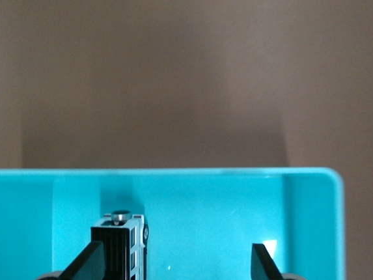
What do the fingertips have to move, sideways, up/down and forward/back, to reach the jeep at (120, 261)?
left 6.0 cm, down 4.6 cm and forward 6.8 cm
